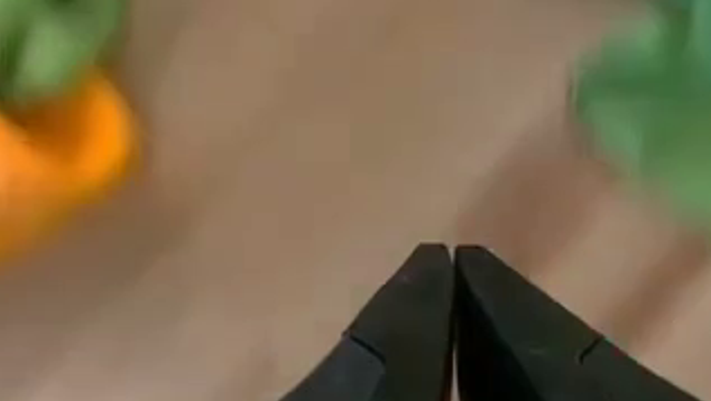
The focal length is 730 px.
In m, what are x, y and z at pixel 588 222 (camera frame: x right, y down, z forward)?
(0.089, 0.008, 0.272)

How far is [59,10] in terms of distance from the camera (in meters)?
0.251

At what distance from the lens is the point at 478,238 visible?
27.2 cm

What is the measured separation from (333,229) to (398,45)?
0.074 metres

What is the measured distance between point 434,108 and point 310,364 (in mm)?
105

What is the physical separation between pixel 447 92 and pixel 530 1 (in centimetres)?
4.9

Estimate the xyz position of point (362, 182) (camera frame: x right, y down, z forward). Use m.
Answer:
(0.003, -0.007, 0.272)

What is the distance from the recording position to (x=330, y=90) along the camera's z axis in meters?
0.274

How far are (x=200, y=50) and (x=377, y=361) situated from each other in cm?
22.5

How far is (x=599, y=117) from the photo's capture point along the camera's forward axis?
0.268 m

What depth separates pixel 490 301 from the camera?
8.3 centimetres

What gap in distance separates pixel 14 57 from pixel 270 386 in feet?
0.469

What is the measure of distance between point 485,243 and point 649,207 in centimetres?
6.5

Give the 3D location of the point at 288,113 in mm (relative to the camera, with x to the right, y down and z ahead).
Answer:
(-25, -33, 273)

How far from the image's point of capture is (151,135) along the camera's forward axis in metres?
0.272

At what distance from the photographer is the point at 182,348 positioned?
0.881 feet

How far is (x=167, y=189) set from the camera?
27.1cm

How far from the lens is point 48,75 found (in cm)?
24.5
